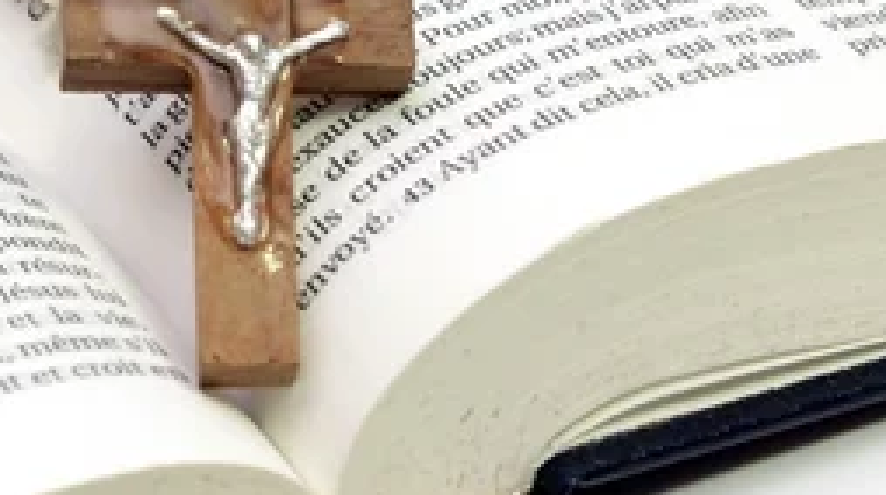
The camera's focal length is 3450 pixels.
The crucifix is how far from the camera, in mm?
291 mm
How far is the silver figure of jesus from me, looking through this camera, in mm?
290 mm
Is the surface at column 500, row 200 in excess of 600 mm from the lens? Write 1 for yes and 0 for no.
0
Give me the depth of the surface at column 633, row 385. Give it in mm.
291 mm
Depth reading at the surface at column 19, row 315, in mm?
278 mm
